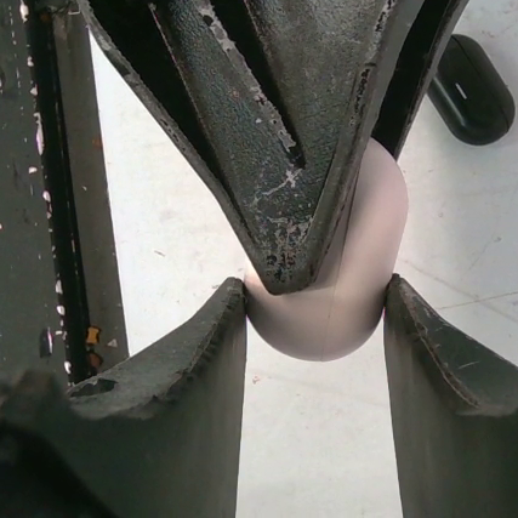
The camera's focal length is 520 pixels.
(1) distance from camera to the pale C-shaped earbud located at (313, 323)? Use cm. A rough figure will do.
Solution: 14 centimeters
